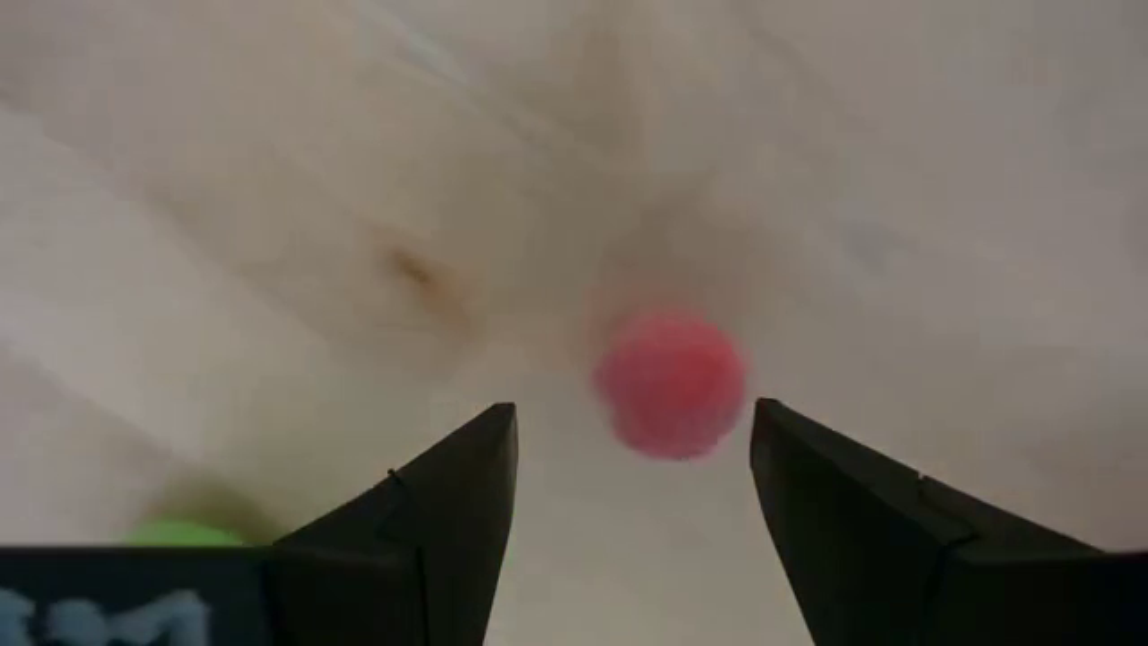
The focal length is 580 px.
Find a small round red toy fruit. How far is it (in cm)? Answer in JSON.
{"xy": [673, 381], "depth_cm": 14.1}
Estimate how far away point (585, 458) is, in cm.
14.7
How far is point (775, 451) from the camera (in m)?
0.09
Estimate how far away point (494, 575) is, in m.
0.09
